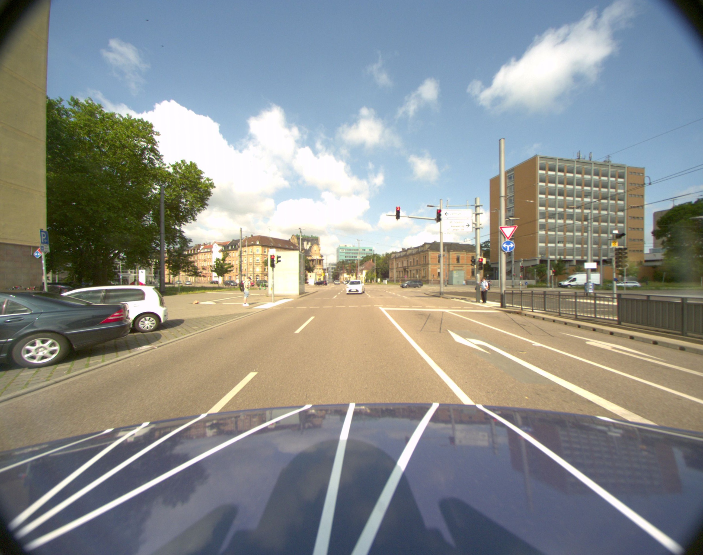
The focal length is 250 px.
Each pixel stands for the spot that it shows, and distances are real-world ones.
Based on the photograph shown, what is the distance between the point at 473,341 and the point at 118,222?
2737 cm

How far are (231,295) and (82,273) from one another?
3239 centimetres

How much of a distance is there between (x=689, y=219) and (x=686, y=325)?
82760 mm

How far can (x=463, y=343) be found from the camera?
6.41 metres

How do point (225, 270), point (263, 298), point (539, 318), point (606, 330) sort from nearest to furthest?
point (606, 330) < point (539, 318) < point (263, 298) < point (225, 270)

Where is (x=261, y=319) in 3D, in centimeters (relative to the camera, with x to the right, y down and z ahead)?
(-391, 168, 1060)

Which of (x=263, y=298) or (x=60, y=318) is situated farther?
(x=263, y=298)

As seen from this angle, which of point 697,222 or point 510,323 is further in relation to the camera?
point 697,222

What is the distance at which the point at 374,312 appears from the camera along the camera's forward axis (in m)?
11.8

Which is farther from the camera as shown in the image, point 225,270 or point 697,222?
point 697,222

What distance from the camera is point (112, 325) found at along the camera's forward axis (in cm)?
528

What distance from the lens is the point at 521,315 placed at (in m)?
11.7

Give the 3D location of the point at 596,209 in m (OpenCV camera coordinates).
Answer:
(74.34, -21.52, 75.30)

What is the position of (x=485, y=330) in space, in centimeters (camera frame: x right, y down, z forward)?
(433, 165, 809)

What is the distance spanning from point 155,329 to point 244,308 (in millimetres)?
6974

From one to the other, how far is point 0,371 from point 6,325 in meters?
0.75

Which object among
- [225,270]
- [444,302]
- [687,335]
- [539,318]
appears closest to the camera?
[687,335]

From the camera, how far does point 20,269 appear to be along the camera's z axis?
12.3 meters

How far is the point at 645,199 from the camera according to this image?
7956 centimetres

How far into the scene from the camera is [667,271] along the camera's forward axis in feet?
204

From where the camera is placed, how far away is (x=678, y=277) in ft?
199

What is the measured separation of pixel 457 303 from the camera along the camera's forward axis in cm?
1677

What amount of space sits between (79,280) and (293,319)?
4716 cm
